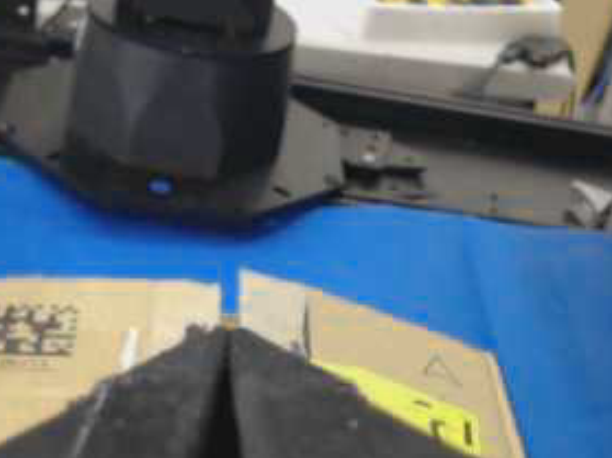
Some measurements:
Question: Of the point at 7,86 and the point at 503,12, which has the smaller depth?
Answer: The point at 7,86 is closer.

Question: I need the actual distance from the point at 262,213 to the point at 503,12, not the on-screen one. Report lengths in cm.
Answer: Straight line: 54.7 centimetres.

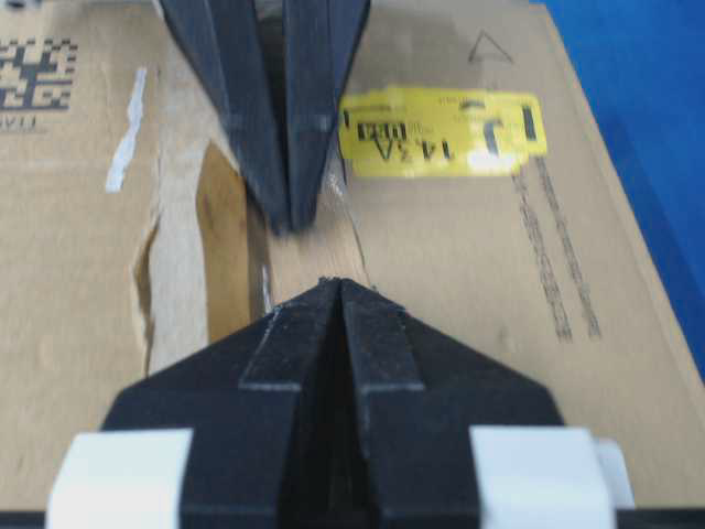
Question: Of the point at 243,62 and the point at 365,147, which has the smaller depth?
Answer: The point at 243,62 is closer.

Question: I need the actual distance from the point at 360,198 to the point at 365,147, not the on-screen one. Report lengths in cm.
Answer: Straight line: 1.7 centimetres.

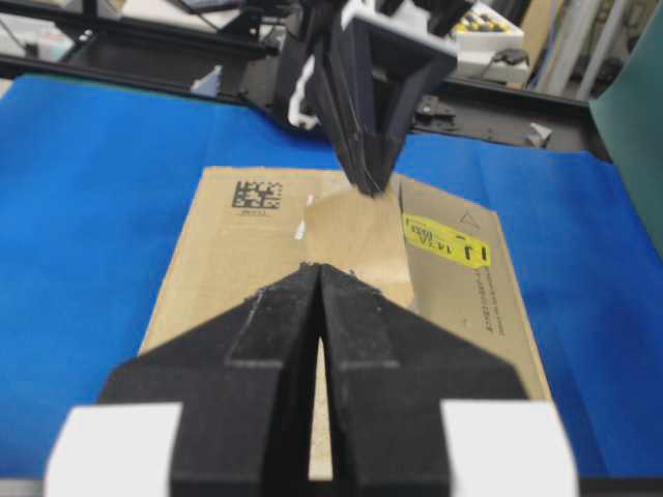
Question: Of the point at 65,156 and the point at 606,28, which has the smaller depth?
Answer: The point at 65,156 is closer.

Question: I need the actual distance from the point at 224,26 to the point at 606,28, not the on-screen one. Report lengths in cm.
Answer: Straight line: 218.0 centimetres.

